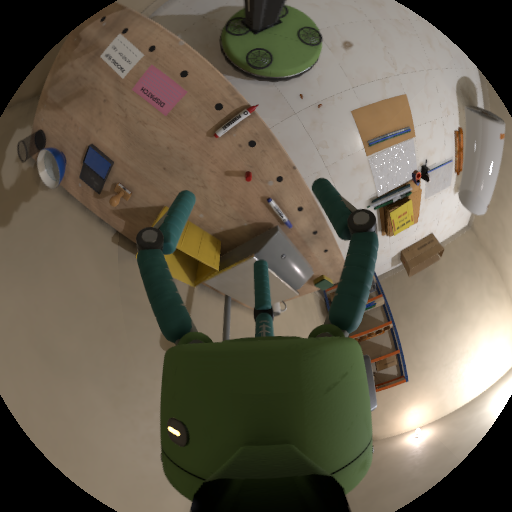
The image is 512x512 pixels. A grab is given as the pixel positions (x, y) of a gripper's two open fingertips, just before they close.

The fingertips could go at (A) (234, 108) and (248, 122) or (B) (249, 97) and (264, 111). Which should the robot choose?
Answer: A

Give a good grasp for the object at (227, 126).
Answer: [[229, 114], [240, 126]]

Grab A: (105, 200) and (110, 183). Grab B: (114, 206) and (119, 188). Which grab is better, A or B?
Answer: B

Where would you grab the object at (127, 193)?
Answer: [[110, 193], [124, 202]]

